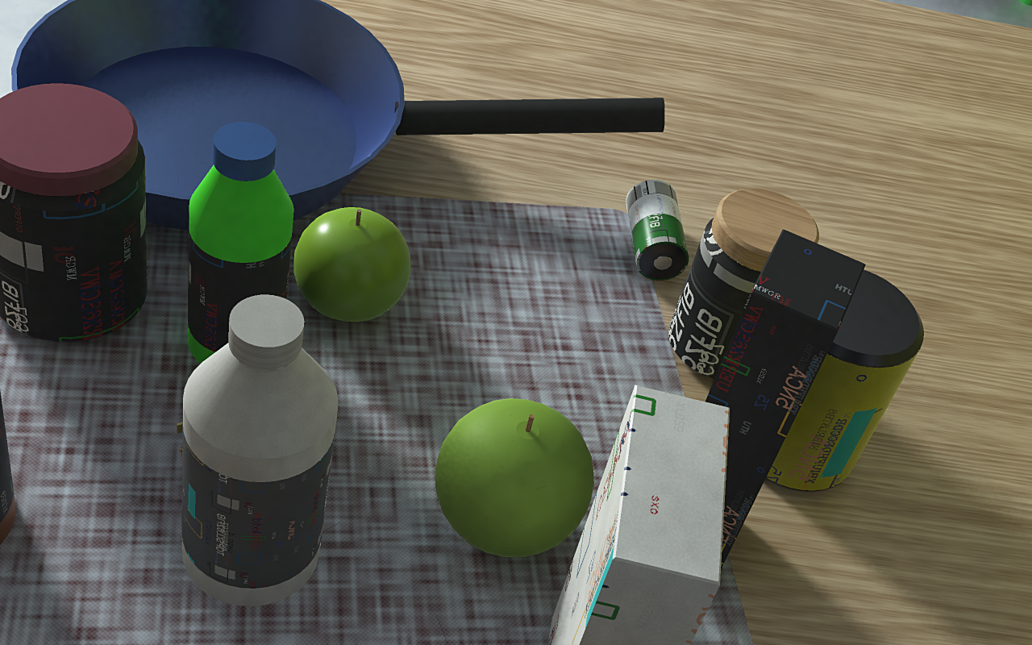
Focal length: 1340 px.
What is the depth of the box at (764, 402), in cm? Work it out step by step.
Real size ≈ 3.9 cm
Opposite edges: (714, 378), (795, 417)
Apparent size = sqrt((795 - 714)^2 + (417 - 378)^2) = 90 px
Distance = focal length * real size / apparent size = 1340 * 3.9 / 90 = 58.1 cm
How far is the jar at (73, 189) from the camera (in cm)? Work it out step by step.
Real size ≈ 13.5 cm
Opposite edges: (73, 85), (73, 340)
Apparent size = 340 - 85 = 255 px
Distance = focal length * real size / apparent size = 1340 * 13.5 / 255 = 70.9 cm
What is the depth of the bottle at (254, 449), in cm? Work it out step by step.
Real size ≈ 6.3 cm
Opposite edges: (182, 441), (330, 459)
Apparent size = sqrt((330 - 182)^2 + (459 - 441)^2) = 149 px
Distance = focal length * real size / apparent size = 1340 * 6.3 / 149 = 56.7 cm
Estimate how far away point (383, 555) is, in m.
0.667
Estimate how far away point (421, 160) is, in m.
0.893
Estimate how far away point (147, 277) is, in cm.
77.3
